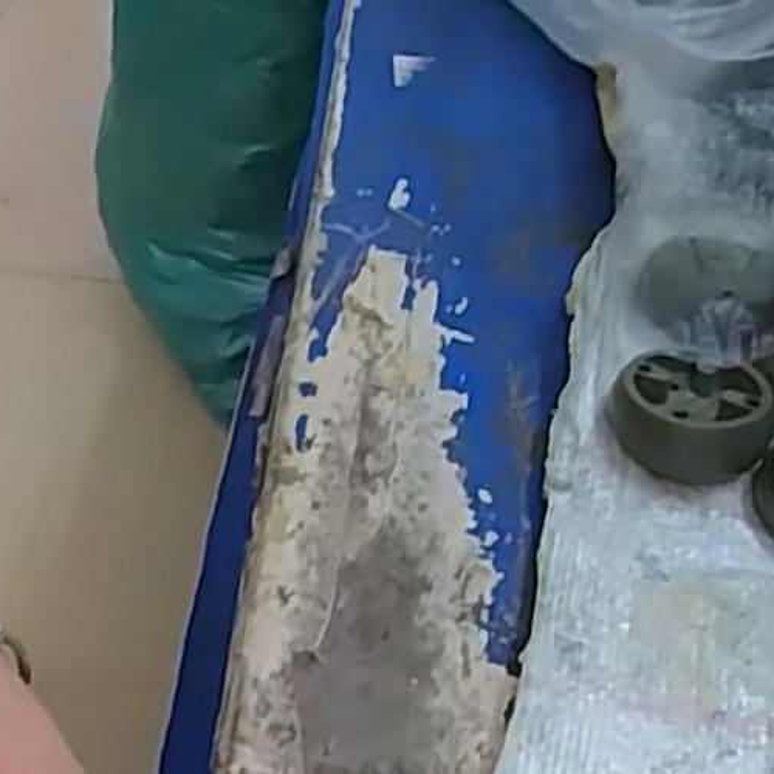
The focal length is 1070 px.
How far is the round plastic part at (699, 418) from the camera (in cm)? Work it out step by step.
Edges: (605, 418), (773, 418)
Real span ≈ 5.8 cm
Apparent span = 773 - 605 = 168 px
Distance = focal length · real span / apparent span = 1070 · 5.8 / 168 = 36.9 cm
